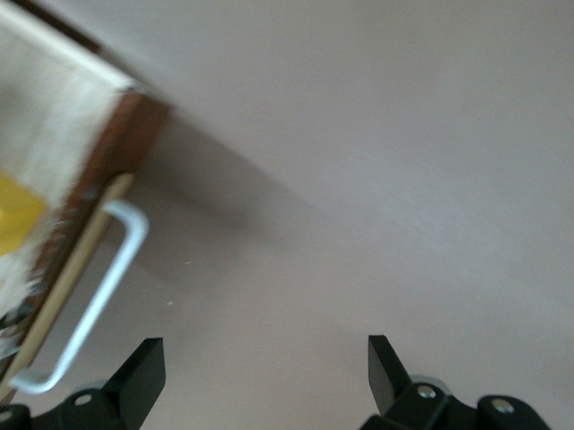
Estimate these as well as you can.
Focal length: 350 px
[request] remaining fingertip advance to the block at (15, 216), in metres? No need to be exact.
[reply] The forward offset of the block at (15, 216) from the gripper's fingertips along the tool axis is 0.09 m.
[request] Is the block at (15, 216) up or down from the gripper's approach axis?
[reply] For pointing at the block at (15, 216), the required vertical shift in the end effector's frame is up.
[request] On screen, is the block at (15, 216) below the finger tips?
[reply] No.
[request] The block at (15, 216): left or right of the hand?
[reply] Measured against the claw, the block at (15, 216) lies left.
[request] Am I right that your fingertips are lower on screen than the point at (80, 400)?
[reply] No.
